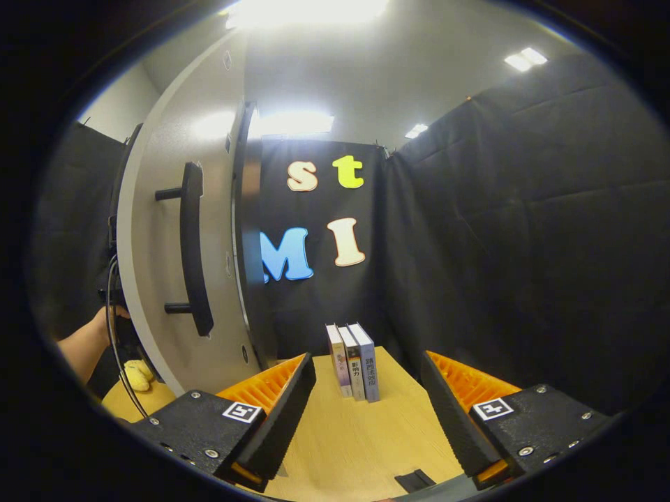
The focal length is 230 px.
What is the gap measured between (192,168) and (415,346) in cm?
104.3

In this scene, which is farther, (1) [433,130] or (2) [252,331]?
(1) [433,130]

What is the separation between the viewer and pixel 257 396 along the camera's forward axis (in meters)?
0.087

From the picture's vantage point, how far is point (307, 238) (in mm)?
1085

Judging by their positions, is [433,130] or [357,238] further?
[357,238]

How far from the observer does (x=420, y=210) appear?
0.940 metres

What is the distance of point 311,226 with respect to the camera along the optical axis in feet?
3.594

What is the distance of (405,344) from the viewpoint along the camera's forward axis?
0.942 meters

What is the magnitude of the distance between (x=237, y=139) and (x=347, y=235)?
2.568ft

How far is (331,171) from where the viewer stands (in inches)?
45.63

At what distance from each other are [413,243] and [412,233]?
0.183ft

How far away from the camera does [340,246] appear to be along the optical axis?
1103mm

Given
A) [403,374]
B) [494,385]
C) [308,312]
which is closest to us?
[494,385]

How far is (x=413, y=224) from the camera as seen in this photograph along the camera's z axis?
0.967 metres

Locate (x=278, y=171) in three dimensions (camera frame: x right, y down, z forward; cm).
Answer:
(-30.9, -47.1, 109.0)

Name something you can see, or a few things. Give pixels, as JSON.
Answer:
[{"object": "wooden table", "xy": [365, 446]}]

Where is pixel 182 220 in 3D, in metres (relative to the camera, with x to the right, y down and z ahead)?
(-0.105, -0.024, 0.127)

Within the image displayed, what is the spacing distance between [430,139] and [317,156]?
61.7cm
